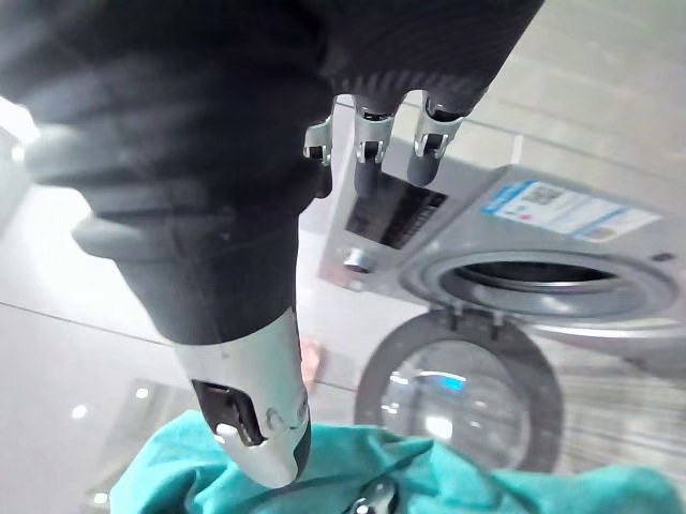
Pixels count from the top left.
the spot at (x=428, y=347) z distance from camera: 69.7 centimeters
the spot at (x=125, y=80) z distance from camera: 4.2 centimeters
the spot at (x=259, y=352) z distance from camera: 6.9 centimeters
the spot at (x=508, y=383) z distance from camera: 68.1 centimeters
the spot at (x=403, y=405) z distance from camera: 67.1 centimeters
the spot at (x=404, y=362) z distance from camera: 69.0 centimeters
